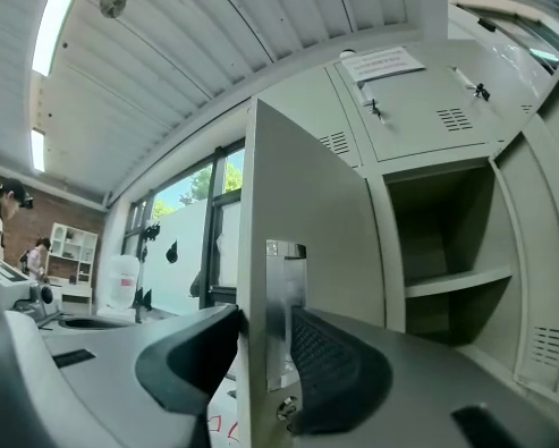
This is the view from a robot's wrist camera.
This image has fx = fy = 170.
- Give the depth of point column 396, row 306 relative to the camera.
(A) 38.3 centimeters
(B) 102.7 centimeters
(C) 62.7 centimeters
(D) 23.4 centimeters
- (D) 23.4 centimeters
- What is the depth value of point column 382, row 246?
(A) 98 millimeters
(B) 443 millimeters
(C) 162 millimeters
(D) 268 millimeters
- (D) 268 millimeters
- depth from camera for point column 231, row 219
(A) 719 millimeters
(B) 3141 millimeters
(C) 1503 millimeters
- (C) 1503 millimeters
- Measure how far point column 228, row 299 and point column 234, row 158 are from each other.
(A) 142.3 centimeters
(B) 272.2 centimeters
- (A) 142.3 centimeters
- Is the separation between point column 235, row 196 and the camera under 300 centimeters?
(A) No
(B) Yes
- (B) Yes
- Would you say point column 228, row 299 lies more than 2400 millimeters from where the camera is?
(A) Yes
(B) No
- (B) No
